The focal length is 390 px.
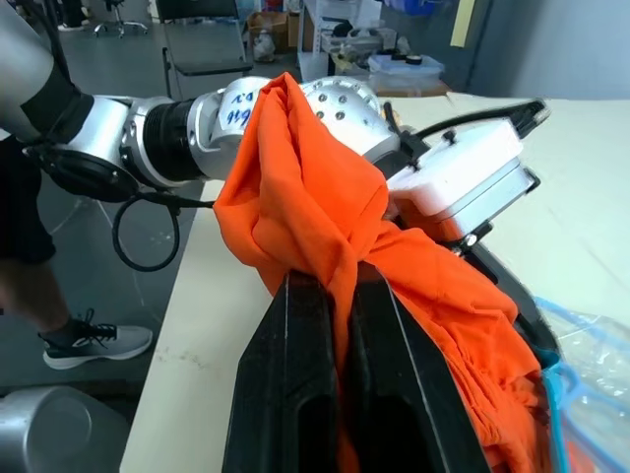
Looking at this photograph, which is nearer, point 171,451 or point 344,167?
point 344,167

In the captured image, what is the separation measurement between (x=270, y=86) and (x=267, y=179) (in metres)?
0.037

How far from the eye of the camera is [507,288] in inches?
5.66

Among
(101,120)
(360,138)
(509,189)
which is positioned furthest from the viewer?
(101,120)

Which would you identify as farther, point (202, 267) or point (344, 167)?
point (202, 267)

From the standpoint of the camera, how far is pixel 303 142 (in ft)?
0.309

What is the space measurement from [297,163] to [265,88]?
0.030 metres

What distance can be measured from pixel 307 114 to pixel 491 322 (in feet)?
0.250

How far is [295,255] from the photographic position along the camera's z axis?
83 mm

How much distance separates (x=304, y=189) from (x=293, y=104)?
0.030 metres

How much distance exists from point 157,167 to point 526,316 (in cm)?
24.7

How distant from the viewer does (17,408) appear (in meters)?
0.329

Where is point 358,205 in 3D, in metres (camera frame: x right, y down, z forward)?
(0.012, -0.007, 0.090)

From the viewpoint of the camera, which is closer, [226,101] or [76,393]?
[226,101]

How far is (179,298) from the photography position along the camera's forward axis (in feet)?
0.899

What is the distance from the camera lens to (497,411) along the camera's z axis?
0.106 meters

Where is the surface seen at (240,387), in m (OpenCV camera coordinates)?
(-0.011, 0.024, 0.060)

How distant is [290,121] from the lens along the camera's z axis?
102mm

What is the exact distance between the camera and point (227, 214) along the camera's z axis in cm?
10.1

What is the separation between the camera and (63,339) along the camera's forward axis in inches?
35.93

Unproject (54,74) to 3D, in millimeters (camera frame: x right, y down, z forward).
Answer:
(-165, -105, 248)

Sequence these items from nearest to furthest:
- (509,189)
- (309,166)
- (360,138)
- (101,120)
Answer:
(309,166) < (509,189) < (360,138) < (101,120)
